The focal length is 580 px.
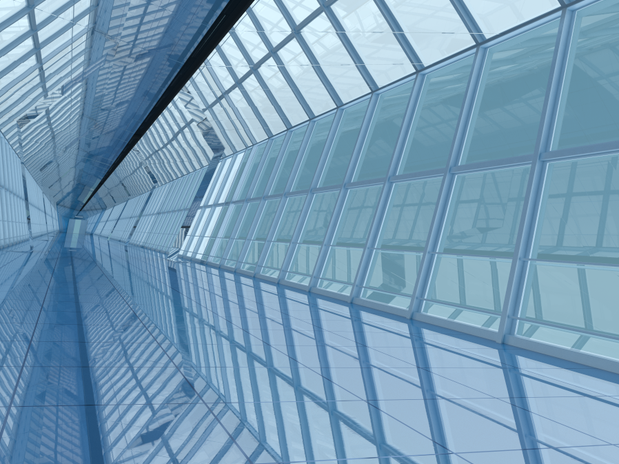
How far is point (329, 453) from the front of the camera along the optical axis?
3.08 m

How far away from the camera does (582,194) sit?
48.1 metres

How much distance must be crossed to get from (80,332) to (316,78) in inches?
275

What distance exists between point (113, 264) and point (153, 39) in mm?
10085

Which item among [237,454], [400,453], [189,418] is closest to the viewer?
[237,454]

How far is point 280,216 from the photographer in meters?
16.8

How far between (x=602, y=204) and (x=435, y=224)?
45.0 meters

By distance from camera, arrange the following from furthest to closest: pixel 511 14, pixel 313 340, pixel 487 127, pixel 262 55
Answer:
pixel 487 127 > pixel 262 55 > pixel 511 14 > pixel 313 340

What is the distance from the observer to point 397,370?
5.19 metres

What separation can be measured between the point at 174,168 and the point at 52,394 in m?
27.5

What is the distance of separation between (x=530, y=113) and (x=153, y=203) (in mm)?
30122

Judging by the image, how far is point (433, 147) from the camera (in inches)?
1621

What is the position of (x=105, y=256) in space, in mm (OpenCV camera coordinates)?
(-7364, 783, 22253)

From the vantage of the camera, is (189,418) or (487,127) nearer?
(189,418)

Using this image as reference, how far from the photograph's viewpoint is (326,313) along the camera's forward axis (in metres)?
9.02

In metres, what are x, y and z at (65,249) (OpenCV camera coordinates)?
(-9.98, 0.65, 25.22)

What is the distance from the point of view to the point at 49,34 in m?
9.42

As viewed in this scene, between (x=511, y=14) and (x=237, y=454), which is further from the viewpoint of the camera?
(x=511, y=14)

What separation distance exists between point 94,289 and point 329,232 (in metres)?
5.13

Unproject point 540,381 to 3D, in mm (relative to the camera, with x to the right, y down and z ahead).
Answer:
(1851, 1136, 5218)

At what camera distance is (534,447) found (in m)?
3.44

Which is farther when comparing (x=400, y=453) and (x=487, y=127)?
(x=487, y=127)

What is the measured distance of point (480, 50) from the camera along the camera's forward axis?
977 cm
